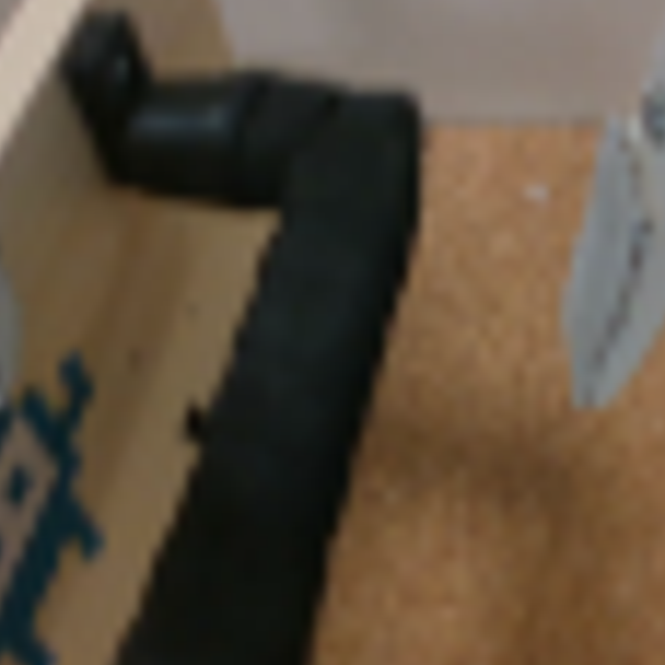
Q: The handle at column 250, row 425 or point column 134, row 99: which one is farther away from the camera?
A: The more distant is point column 134, row 99.
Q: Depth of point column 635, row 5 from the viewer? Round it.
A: Point column 635, row 5 sits about 46 centimetres away.
